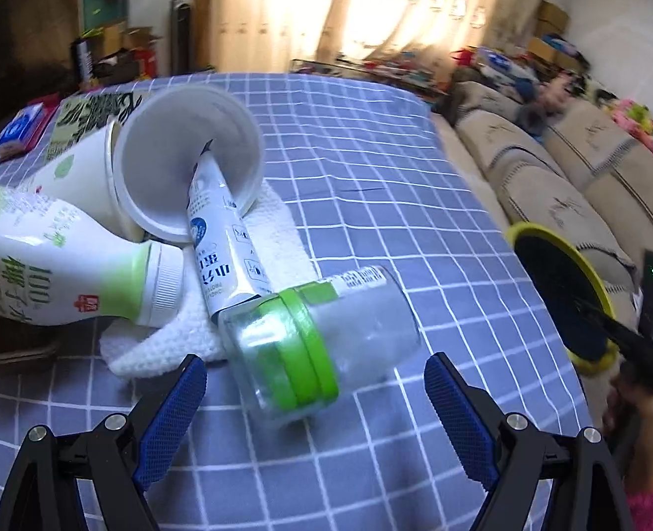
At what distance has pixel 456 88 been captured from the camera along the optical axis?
6.353 ft

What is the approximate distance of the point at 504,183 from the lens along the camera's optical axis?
1.302 m

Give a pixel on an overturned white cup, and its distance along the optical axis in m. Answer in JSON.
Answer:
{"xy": [188, 165], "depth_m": 0.174}

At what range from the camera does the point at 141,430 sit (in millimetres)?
61

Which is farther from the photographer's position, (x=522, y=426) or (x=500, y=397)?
(x=500, y=397)

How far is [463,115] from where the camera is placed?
1.811 metres

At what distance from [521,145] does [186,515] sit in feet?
6.023

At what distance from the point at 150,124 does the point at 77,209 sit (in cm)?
6.4

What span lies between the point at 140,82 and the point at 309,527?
19.44 inches

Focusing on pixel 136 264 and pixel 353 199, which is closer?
pixel 136 264

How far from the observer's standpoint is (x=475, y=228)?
248 mm

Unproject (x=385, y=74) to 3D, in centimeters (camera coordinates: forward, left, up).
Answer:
(210.7, -49.4, 155.4)

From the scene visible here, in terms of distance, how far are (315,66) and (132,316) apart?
2.662m

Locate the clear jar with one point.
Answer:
(315,344)

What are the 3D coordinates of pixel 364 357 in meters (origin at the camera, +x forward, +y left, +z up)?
(0.106, -0.014, -0.033)

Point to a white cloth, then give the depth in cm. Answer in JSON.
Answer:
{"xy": [166, 339], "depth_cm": 11.8}

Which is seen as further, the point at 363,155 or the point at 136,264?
the point at 363,155

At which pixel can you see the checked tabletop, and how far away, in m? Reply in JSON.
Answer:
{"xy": [364, 161], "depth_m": 0.278}

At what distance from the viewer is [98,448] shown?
0.162 feet

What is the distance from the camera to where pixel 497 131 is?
1.444 meters

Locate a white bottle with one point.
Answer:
(47, 260)

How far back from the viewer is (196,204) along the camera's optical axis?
0.515ft

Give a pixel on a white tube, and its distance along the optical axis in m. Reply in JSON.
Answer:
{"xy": [225, 245], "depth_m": 0.141}
